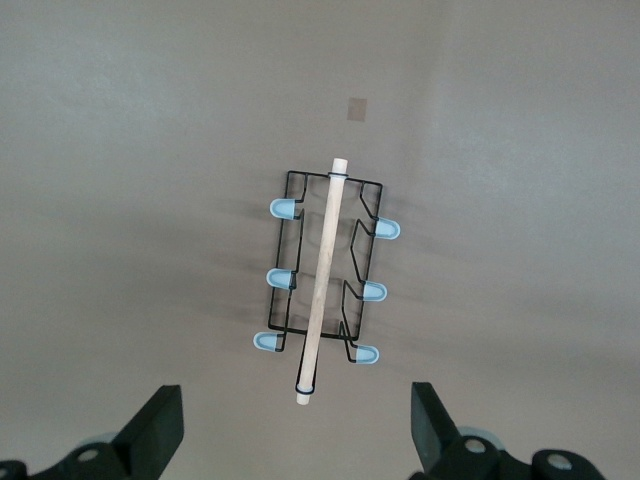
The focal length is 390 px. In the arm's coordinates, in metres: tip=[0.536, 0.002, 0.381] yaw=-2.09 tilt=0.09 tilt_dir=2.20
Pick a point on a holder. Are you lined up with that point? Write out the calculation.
Holder: at (322, 270)
Spot straight below the gripper: (321, 266)
Offset right in the picture ≈ 0.001 m
Offset up in the picture ≈ -0.004 m
Picture right, in the arm's axes = (cos(yaw), sin(yaw)) = (cos(-2.09), sin(-2.09)) = (-0.496, -0.868)
Picture up, in the arm's axes = (-sin(yaw), cos(yaw)) = (0.868, -0.496)
Move = offset right · picture right + offset up · picture up = 0.001 · (-0.496, -0.868) + (-0.004) · (0.868, -0.496) = (-0.004, 0.001) m
Goal = tip + move = (0.536, 0.002) + (-0.004, 0.001) = (0.532, 0.003) m
Length of the move = √((-0.004)² + 0.001²) = 0.004 m
Lined up (within 0.02 m)? 0.004 < 0.02, so yes
